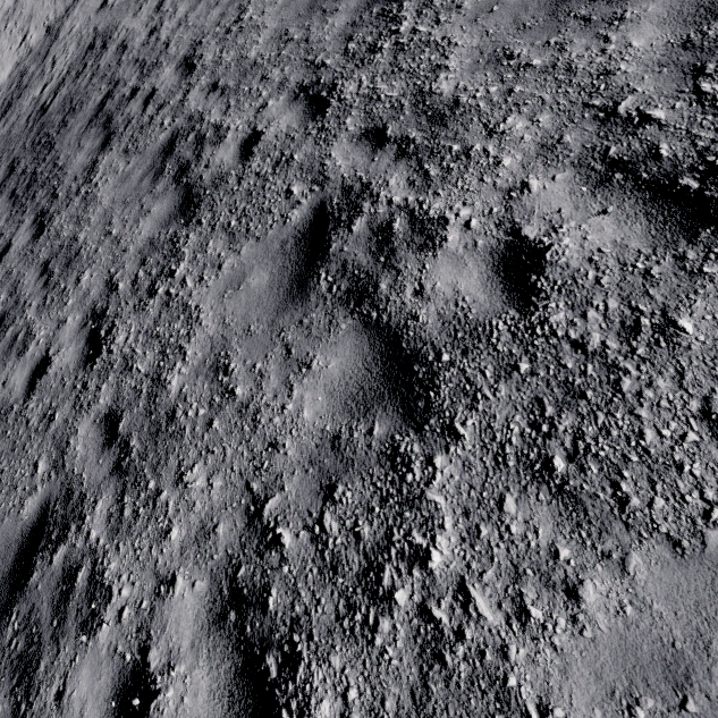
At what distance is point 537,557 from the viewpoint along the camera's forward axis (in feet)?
6.38

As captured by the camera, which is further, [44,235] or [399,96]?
[44,235]

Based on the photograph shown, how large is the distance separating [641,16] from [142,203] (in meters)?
6.21

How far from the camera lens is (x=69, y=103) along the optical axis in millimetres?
9133

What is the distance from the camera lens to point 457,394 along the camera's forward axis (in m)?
2.46

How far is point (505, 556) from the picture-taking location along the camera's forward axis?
2000mm

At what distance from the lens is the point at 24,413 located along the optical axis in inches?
177

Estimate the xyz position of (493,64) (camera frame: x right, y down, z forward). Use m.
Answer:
(1.35, -2.94, 3.63)

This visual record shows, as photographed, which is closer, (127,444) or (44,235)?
(127,444)

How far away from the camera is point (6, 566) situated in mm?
3524

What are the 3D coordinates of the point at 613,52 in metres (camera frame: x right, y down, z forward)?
(2.17, -2.61, 3.10)

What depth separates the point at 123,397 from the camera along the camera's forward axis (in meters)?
3.85

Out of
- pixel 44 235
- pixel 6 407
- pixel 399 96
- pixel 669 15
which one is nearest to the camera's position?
pixel 669 15

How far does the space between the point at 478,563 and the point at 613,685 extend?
0.71 meters

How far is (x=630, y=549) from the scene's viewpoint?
181 centimetres

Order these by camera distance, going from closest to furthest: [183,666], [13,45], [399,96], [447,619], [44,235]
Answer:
[447,619], [183,666], [399,96], [44,235], [13,45]

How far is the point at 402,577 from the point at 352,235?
281cm

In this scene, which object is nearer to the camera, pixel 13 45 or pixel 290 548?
pixel 290 548

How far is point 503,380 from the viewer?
238 cm

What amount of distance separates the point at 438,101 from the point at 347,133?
1025mm

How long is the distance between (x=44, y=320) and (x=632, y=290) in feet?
22.8

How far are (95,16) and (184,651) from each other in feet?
55.7

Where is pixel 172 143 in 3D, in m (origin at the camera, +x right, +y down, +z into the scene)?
(-3.01, -3.50, 5.90)
